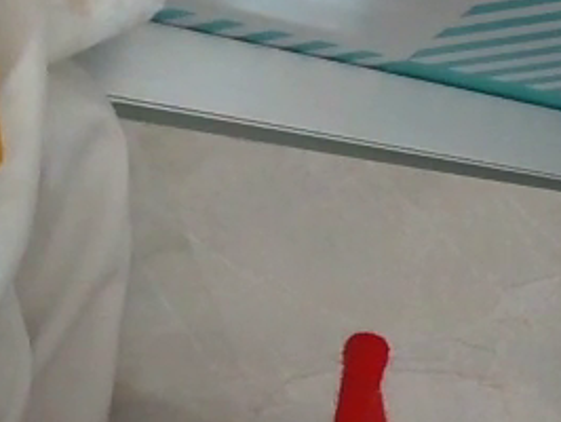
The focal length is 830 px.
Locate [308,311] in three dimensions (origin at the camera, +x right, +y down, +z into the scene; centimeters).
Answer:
(0.6, 2.1, 17.7)

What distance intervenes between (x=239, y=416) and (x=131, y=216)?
4.5 centimetres

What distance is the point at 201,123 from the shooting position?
0.19 meters

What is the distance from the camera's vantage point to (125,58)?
0.631 ft

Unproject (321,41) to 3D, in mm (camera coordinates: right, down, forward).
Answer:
(10, -42, 204)

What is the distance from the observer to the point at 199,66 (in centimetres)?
19.7

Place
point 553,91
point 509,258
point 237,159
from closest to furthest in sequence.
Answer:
1. point 237,159
2. point 509,258
3. point 553,91

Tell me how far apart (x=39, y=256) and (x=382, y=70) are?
11.3cm

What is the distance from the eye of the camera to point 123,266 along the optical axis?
157mm

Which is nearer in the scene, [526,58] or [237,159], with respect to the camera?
[237,159]

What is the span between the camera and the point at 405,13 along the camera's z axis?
190 millimetres

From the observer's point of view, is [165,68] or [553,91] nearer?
[165,68]

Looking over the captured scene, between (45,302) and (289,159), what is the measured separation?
65 mm

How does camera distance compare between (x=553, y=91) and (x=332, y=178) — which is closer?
(x=332, y=178)

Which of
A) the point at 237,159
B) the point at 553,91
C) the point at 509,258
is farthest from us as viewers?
the point at 553,91

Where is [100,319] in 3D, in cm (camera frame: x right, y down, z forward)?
(-3.2, 1.9, 15.2)

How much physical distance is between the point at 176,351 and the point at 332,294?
3.6 centimetres

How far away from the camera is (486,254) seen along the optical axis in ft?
0.65

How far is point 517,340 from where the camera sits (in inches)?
7.68

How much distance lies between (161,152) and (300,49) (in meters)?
0.06

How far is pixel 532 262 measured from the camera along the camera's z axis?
7.94 inches

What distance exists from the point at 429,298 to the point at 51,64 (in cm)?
9.7

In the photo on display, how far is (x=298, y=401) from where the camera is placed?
0.564 feet
